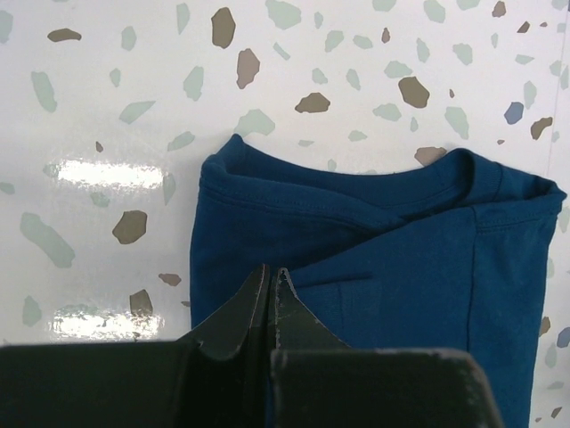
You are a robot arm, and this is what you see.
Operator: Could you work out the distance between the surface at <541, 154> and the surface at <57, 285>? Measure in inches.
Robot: 11.5 inches
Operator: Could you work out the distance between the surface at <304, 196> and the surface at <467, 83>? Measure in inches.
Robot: 4.9 inches
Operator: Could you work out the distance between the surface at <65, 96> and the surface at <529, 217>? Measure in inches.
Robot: 10.6 inches
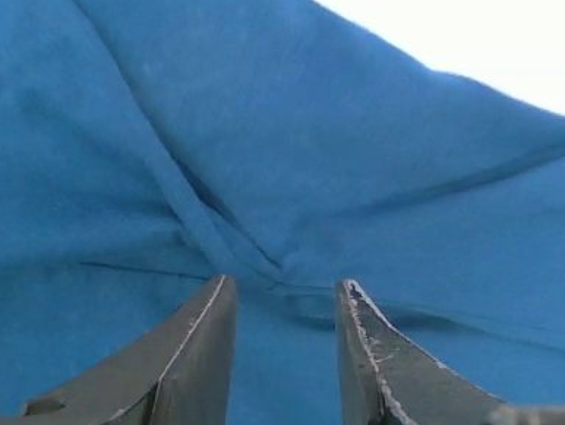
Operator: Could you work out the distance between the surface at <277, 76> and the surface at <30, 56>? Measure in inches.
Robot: 3.3 inches
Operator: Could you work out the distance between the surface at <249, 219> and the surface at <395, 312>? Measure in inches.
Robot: 2.6 inches
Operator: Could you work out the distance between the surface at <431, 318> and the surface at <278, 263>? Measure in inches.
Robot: 2.5 inches
